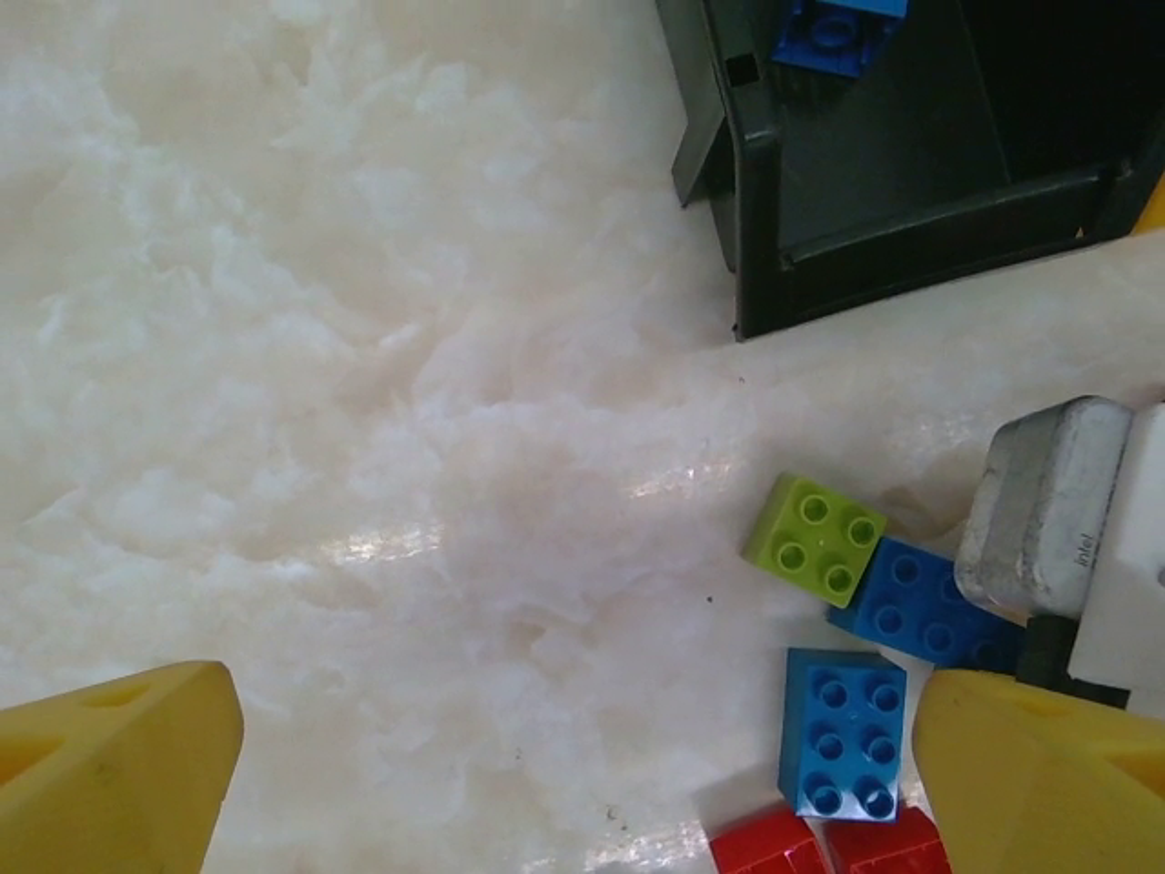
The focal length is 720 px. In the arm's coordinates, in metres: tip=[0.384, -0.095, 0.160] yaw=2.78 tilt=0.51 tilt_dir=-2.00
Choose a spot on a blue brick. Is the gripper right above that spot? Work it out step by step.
Blue brick: pixel (830, 37)
Spot straight below the gripper: (558, 567)
Offset right in the picture: about 0.084 m
Offset up in the picture: about 0.170 m
Picture right, in the arm's axes = (cos(yaw), sin(yaw)) = (cos(2.78), sin(2.78)) = (-0.935, 0.354)
Picture up, in the arm's axes = (-sin(yaw), cos(yaw)) = (-0.354, -0.935)
Move = offset right * picture right + offset up * picture up = 0.084 * (-0.935, 0.354) + 0.170 * (-0.354, -0.935) = (-0.139, -0.129) m
New position = tip + move = (0.384, -0.095) + (-0.139, -0.129) = (0.245, -0.224) m
Length of the move = sqrt((-0.139)^2 + (-0.129)^2) = 0.190 m
Lined up (within 0.02 m)? 0.190 >= 0.02, so no
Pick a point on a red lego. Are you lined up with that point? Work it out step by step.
Red lego: pixel (774, 842)
Spot straight below the gripper: (558, 567)
Offset right in the picture: about 0.067 m
Offset up in the picture: about -0.082 m
Picture right, in the arm's axes = (cos(yaw), sin(yaw)) = (cos(2.78), sin(2.78)) = (-0.935, 0.354)
Picture up, in the arm's axes = (-sin(yaw), cos(yaw)) = (-0.354, -0.935)
Move = offset right * picture right + offset up * picture up = 0.067 * (-0.935, 0.354) + (-0.082) * (-0.354, -0.935) = (-0.034, 0.100) m
New position = tip + move = (0.384, -0.095) + (-0.034, 0.100) = (0.350, 0.005) m
Length of the move = sqrt((-0.034)^2 + 0.100^2) = 0.106 m
Lined up (within 0.02 m)? 0.106 >= 0.02, so no
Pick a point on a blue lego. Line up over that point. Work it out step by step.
Blue lego: pixel (843, 696)
Spot straight below the gripper: (558, 567)
Offset right in the picture: about 0.088 m
Offset up in the picture: about -0.036 m
Picture right, in the arm's axes = (cos(yaw), sin(yaw)) = (cos(2.78), sin(2.78)) = (-0.935, 0.354)
Picture up, in the arm's axes = (-sin(yaw), cos(yaw)) = (-0.354, -0.935)
Move = offset right * picture right + offset up * picture up = 0.088 * (-0.935, 0.354) + (-0.036) * (-0.354, -0.935) = (-0.070, 0.065) m
New position = tip + move = (0.384, -0.095) + (-0.070, 0.065) = (0.314, -0.030) m
Length of the move = sqrt((-0.070)^2 + 0.065^2) = 0.096 m
Lined up to begin with (within 0.02 m)? 0.096 >= 0.02, so no
